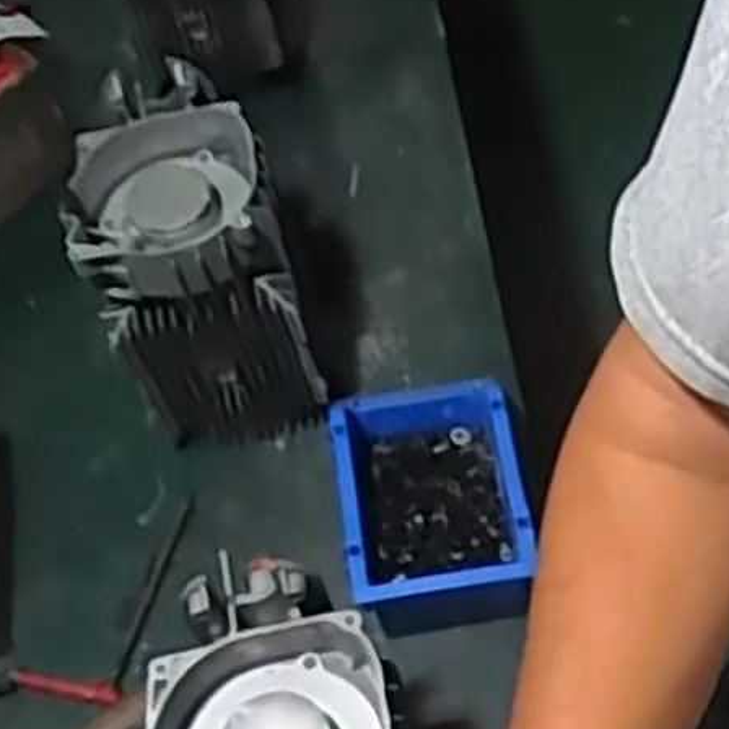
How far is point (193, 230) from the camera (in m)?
0.736
